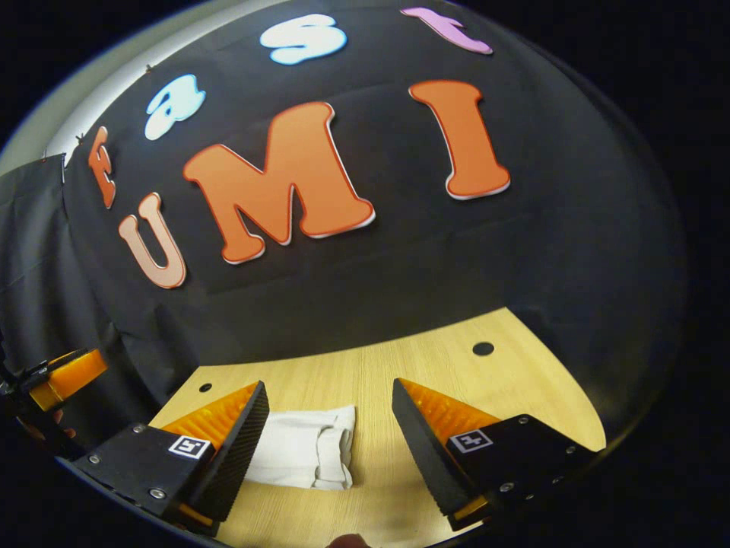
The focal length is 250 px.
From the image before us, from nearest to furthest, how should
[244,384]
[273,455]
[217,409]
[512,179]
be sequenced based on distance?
[217,409]
[273,455]
[512,179]
[244,384]

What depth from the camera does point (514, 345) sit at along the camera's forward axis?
0.48 metres

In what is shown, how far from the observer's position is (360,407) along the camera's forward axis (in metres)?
0.43

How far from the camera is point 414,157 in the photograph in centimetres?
42.0

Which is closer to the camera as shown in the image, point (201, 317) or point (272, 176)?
point (272, 176)

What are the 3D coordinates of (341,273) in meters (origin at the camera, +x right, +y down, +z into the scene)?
(-0.050, -0.001, 0.530)

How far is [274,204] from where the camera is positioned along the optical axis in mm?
438

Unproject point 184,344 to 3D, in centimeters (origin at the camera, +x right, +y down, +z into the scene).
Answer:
(-60.8, 27.7, 63.2)

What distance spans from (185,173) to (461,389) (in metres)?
0.79

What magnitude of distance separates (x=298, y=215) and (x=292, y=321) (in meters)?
0.31

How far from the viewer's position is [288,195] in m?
0.43

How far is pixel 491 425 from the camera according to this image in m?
0.08

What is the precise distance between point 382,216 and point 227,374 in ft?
2.31

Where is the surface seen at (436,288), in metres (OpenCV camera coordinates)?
(0.173, 0.037, 0.566)

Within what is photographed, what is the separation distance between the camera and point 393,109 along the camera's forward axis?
0.37 m

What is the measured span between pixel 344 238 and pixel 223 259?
0.29 meters

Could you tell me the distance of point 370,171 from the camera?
0.43m

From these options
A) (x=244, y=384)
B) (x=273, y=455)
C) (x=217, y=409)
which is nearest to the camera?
(x=217, y=409)

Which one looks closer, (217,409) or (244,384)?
(217,409)

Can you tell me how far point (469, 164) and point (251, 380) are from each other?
32.80 inches

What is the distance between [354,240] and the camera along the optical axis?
49.1 centimetres

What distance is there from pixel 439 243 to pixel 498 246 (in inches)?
6.32

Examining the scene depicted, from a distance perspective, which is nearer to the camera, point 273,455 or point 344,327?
point 273,455
